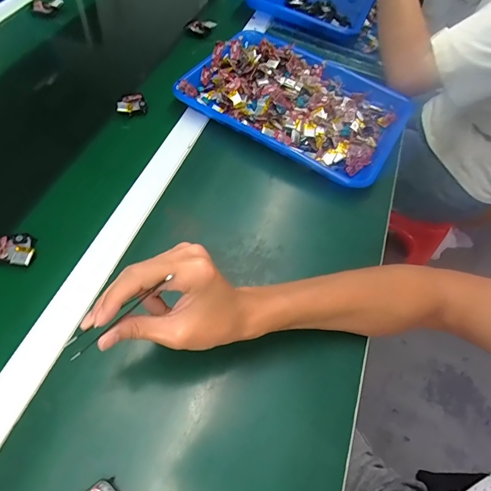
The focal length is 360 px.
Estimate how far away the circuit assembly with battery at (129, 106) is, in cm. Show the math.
Edge pixels: (116, 104), (147, 104)
True size: about 4.8 cm
Apparent size = 147 - 116 = 31 px
Depth = focal length * true size / apparent size = 360 * 4.8 / 31 = 55.7 cm
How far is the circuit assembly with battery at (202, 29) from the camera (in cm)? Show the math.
Edge pixels: (184, 26), (215, 27)
True size: about 6.0 cm
Apparent size = sqrt((215 - 184)^2 + (27 - 26)^2) = 31 px
Depth = focal length * true size / apparent size = 360 * 6.0 / 31 = 69.7 cm
